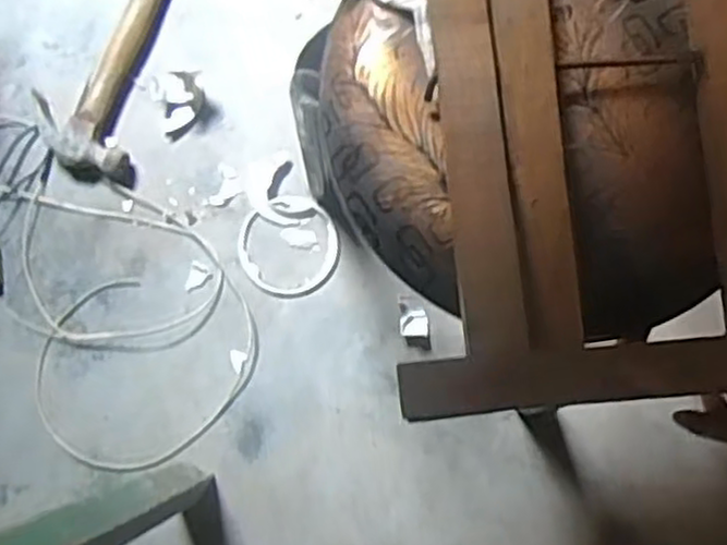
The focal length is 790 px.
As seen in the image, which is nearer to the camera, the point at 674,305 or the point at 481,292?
the point at 481,292

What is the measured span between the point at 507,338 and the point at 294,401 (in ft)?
1.888

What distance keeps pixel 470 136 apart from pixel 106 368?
664mm

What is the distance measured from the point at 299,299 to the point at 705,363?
0.625m

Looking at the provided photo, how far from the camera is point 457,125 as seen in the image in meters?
0.447

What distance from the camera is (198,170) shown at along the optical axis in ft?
3.287

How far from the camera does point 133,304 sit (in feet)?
3.190

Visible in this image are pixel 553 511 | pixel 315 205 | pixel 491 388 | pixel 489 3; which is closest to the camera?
pixel 491 388

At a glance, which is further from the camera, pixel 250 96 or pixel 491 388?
pixel 250 96

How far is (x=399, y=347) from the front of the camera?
963mm

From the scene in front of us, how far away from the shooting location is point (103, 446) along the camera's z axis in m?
0.954

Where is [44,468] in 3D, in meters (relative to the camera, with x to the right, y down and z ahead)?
(-0.375, 0.230, 0.956)

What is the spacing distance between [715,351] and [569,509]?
533mm

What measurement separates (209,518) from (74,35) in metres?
0.629

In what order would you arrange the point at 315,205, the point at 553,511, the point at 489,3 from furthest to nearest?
the point at 315,205
the point at 553,511
the point at 489,3

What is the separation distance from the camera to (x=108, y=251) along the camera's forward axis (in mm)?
987

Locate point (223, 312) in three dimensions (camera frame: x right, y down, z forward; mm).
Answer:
(-168, 48, 968)

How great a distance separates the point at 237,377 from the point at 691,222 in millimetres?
622

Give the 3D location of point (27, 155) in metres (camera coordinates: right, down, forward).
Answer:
(-0.414, -0.145, 1.004)

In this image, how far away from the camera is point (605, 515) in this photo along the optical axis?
888mm

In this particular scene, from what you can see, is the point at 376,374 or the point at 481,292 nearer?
the point at 481,292

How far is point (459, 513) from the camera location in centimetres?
91.4

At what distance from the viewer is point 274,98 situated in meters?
1.026
